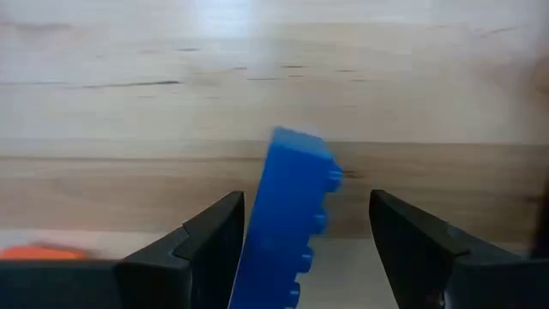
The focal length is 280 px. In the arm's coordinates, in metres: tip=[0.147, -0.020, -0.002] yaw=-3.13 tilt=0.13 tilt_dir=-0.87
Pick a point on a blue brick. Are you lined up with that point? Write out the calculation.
Blue brick: pixel (292, 214)
Going straight down, the gripper lands at: (304, 203)
Error right in the image ≈ -0.005 m
Error up in the image ≈ 0.006 m (as if seen from straight overhead; perspective puts the point's pixel below the landing spot)
Image right, in the arm's axes = (cos(yaw), sin(yaw)) = (cos(-3.13), sin(-3.13)) = (-1.000, -0.012)
Image up, in the arm's axes = (-sin(yaw), cos(yaw)) = (0.012, -1.000)
Move = error right * image right + error up * image up = -0.005 * (-1.000, -0.012) + 0.006 * (0.012, -1.000) = (0.005, -0.006) m
New position = tip + move = (0.147, -0.020) + (0.005, -0.006) = (0.152, -0.026) m
Length of the move = sqrt(0.005^2 + (-0.006)^2) = 0.008 m
Lined up (within 0.02 m)? 0.008 < 0.02, so yes
